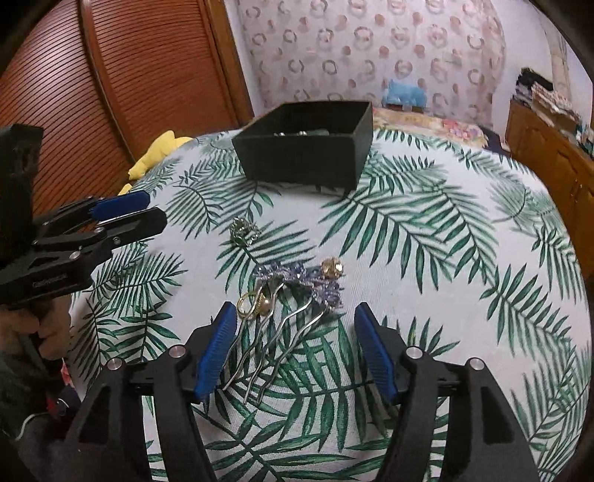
What is the Euclidean distance between the hair comb @ column 286, row 274 and the palm-print cloth @ column 426, row 259 in cm?
Roughly 10 centimeters.
What is the Euclidean distance between the point at column 175, row 300 and the black box @ column 303, row 156 in cm?
Roughly 17 centimeters.
What is the Euclidean distance between the point at column 293, row 169 and the point at column 347, row 372 in cm?
Roughly 18 centimeters.
What is the Euclidean distance between the point at column 472, row 255 and the point at column 193, row 265 in cm?
Roughly 23 centimeters.
What is the Euclidean distance between the point at column 124, row 165 and the point at column 479, row 319 in cm?
Roughly 114 centimeters.
Less than 36 centimeters from the camera: is that where the palm-print cloth @ column 426, row 259 is? True or false?
True.
What depth would a depth sensor at the camera report for the point at column 293, row 169 in cm?
Roughly 22 centimeters.
